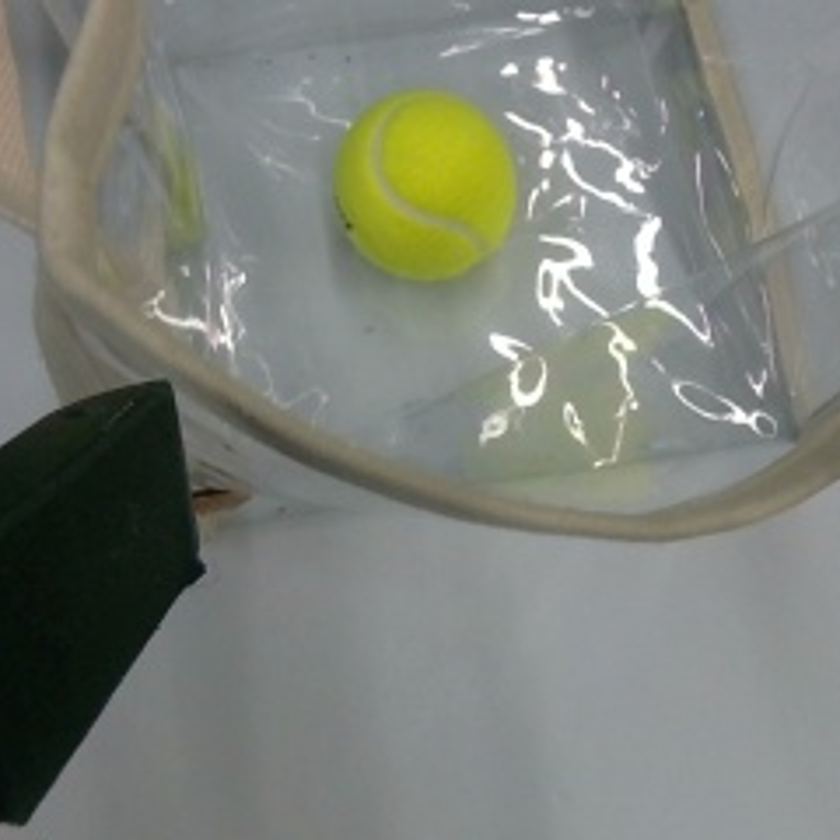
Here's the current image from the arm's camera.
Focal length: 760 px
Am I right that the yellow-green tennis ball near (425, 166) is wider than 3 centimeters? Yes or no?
yes
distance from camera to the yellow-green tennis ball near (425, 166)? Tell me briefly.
Close to 25.5 centimeters.
